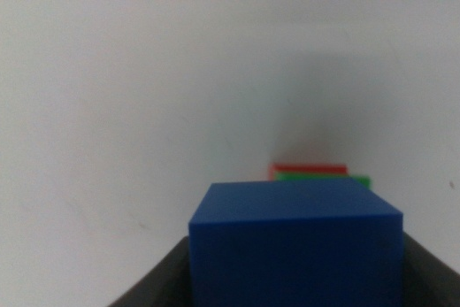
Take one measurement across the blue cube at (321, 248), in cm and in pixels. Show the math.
Actual size ~ 5.2 cm
Opposite edges: (190, 248), (402, 248)
Apparent size = 402 - 190 = 212 px
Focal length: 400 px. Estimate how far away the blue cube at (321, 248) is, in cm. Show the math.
Depth = focal length * actual size / apparent size = 400 * 5.2 / 212 = 9.8 cm
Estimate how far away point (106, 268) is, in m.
0.287
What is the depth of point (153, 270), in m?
0.093
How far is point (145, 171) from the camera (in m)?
0.289
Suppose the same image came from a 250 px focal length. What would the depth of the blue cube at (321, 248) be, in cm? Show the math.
Depth = focal length * actual size / apparent size = 250 * 5.2 / 212 = 6.1 cm
